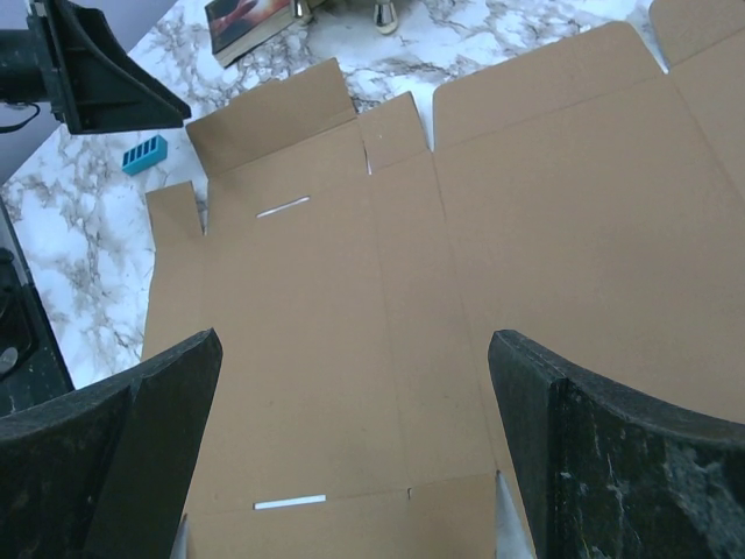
(1) How far is the cardboard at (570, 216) displaced sideways from the gripper fingers? (in cm)
Solution: right 14.8 centimeters
(2) Given the gripper's current pointing direction, how far ahead of the fingertips is the cardboard? (in cm)
Solution: 15.8 centimeters
